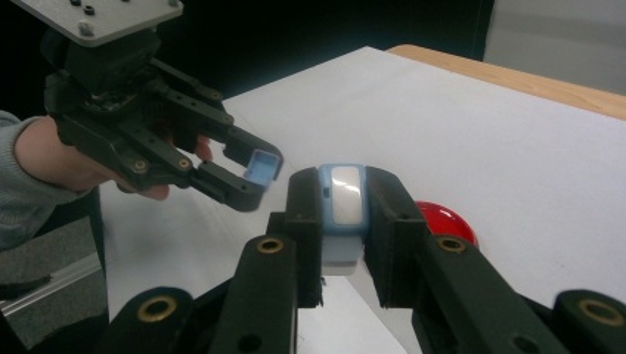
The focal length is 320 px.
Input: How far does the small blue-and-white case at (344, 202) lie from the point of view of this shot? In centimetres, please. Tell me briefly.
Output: It's roughly 9.2 cm from the lens.
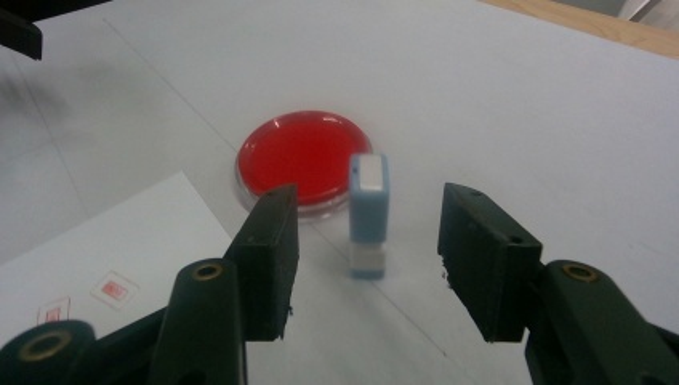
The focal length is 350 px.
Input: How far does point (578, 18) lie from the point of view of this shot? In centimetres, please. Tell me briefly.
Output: It's roughly 35.9 cm from the lens.
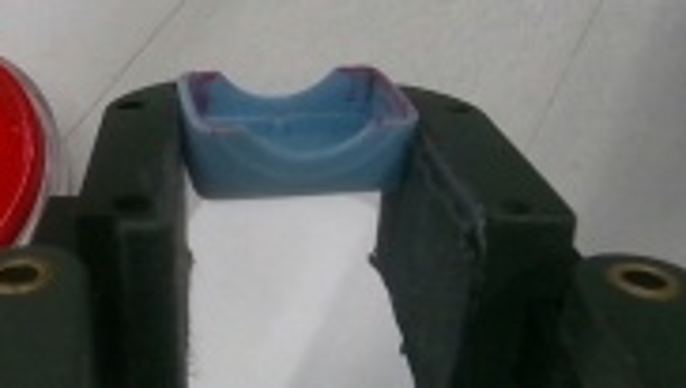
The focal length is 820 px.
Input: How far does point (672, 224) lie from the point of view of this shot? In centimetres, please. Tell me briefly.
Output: It's roughly 17.8 cm from the lens.
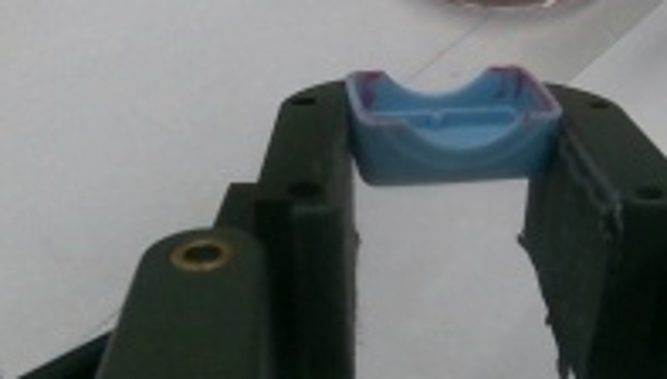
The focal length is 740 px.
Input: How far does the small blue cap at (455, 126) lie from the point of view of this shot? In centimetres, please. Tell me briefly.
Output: It's roughly 8.2 cm from the lens.
